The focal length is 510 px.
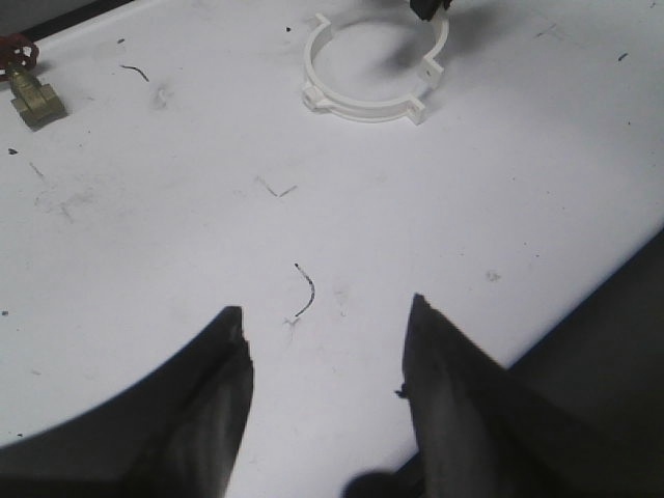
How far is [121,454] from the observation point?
0.204ft

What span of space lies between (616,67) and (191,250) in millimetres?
437

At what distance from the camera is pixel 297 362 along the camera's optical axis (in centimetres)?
34.9

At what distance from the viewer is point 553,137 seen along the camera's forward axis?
455mm

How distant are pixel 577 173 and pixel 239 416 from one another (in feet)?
1.35

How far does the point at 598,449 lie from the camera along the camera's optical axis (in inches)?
2.62

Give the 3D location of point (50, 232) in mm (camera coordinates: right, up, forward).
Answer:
(-215, -5, 390)

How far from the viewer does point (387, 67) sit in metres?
0.49

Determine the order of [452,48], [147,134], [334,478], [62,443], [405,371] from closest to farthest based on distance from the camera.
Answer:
[62,443]
[405,371]
[334,478]
[147,134]
[452,48]

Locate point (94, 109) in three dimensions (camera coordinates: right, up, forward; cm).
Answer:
(-20.9, 10.2, 45.0)

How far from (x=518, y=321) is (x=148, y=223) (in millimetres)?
288

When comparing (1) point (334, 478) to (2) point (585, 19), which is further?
(2) point (585, 19)

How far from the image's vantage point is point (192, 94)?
46.3cm

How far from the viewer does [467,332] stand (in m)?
0.36

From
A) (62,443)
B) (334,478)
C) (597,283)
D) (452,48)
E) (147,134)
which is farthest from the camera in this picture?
(452,48)

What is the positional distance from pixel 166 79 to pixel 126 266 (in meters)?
0.19

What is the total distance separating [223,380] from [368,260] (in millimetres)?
297

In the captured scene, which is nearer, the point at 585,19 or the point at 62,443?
the point at 62,443

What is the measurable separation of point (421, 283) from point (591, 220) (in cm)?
15.4

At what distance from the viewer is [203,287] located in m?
0.37

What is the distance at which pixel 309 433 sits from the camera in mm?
327

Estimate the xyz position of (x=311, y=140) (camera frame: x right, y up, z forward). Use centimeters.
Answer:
(-1.8, 7.4, 44.3)

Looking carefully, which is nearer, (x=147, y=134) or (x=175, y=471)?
(x=175, y=471)
